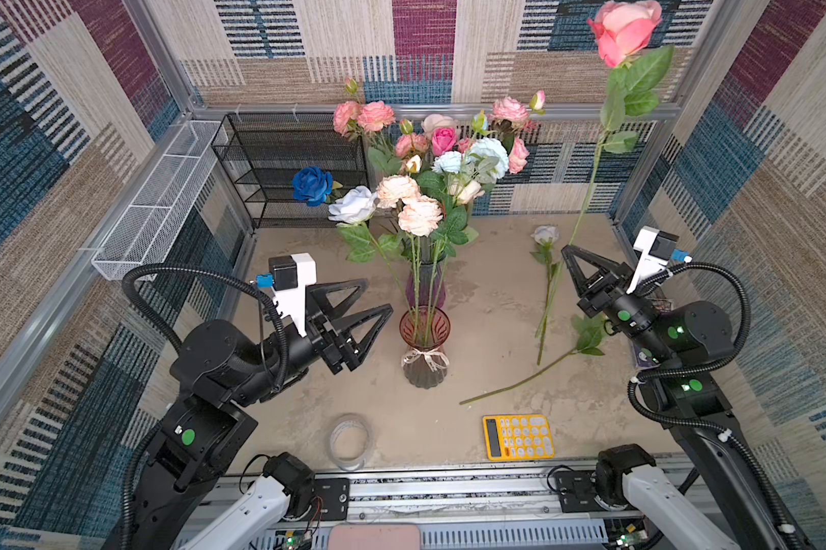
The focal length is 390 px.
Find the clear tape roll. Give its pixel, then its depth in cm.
(345, 421), 80.1 cm
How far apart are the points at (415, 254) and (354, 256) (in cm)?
11.2
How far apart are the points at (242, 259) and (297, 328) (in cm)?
85.8
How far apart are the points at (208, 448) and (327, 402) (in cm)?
49.4
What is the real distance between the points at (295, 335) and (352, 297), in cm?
10.4
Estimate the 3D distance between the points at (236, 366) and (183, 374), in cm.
4.5
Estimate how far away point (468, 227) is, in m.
0.686
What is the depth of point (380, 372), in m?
0.928
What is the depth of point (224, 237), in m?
1.125
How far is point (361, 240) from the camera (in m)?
0.683
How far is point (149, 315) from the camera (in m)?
0.428
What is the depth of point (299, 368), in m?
0.462
